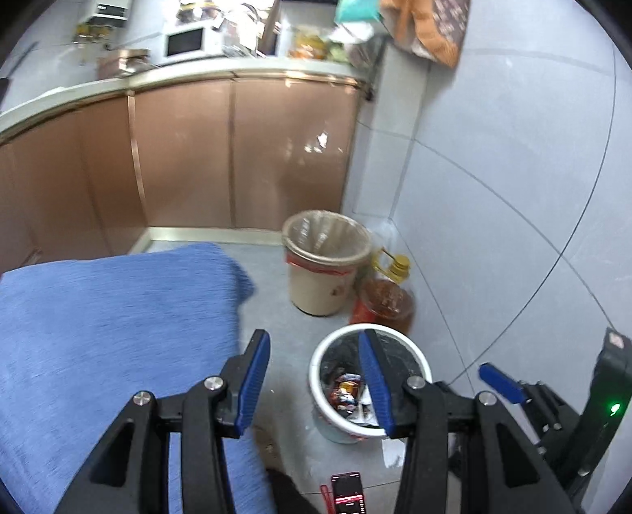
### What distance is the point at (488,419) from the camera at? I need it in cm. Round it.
5 centimetres.

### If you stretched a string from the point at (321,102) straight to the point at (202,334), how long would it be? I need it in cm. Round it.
83 centimetres.

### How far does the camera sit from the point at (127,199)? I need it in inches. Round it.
31 inches.

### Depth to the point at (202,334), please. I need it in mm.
233 millimetres.

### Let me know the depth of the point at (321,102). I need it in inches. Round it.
30 inches.

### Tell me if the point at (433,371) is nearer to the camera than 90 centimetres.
Yes.

